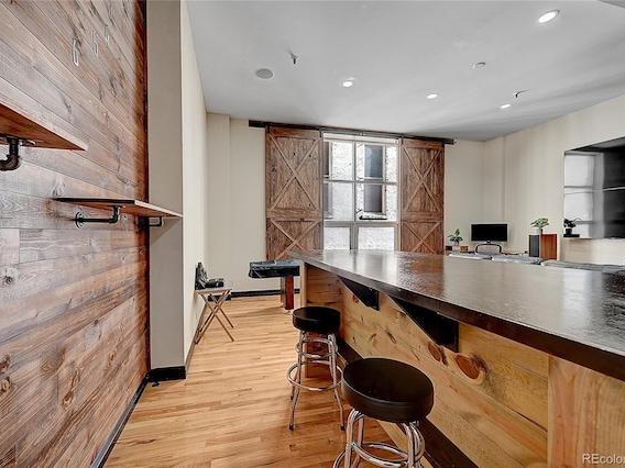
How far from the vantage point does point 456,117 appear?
5.50 m

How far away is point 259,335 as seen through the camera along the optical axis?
11.1ft

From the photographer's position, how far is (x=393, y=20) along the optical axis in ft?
9.65

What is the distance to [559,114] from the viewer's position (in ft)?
17.8

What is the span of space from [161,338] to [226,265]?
2.97m

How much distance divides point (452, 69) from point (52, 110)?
4.29 m

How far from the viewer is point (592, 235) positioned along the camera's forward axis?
4.91 metres

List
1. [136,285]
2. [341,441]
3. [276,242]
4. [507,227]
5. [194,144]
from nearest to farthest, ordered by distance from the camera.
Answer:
[341,441] < [136,285] < [194,144] < [276,242] < [507,227]

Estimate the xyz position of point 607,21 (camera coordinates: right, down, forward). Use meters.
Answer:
(2.90, -2.10, 3.01)

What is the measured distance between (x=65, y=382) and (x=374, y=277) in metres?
1.35

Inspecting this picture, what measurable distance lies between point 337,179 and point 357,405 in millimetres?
5437

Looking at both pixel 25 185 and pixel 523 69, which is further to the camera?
pixel 523 69

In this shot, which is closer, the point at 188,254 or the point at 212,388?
the point at 212,388

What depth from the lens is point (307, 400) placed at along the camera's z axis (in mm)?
2121

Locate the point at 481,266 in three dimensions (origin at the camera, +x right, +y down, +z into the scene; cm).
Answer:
(90, 17, 162)

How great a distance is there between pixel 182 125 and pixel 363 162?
14.9 feet

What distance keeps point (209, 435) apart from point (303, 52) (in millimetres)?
3755

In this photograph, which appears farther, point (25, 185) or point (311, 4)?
point (311, 4)

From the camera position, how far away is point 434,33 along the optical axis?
3162 mm

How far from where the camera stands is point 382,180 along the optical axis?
6.47 meters

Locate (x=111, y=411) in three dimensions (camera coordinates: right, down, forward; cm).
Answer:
(-117, 103, 166)

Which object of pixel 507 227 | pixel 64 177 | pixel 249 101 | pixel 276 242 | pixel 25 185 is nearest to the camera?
pixel 25 185

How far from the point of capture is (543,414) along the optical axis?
95cm
